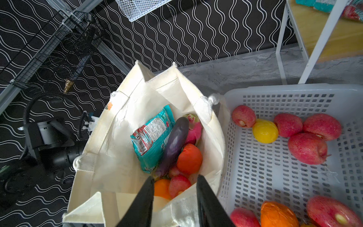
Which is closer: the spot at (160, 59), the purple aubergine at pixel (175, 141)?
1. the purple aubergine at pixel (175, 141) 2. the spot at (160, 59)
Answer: 1. the purple aubergine at pixel (175, 141)
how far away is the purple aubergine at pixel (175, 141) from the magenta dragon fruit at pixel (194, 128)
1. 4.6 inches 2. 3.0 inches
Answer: 2. 3.0 inches
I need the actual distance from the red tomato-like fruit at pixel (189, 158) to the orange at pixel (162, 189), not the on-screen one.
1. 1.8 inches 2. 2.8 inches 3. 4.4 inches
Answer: 3. 4.4 inches
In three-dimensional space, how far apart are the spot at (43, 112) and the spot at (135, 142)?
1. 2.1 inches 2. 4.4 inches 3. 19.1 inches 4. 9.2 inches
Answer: 3. 19.1 inches
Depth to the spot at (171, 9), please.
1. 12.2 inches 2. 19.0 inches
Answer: 2. 19.0 inches
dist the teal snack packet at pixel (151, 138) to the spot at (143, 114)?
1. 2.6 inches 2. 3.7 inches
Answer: 1. 2.6 inches
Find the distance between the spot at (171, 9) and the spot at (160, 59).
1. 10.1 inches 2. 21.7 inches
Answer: 1. 10.1 inches
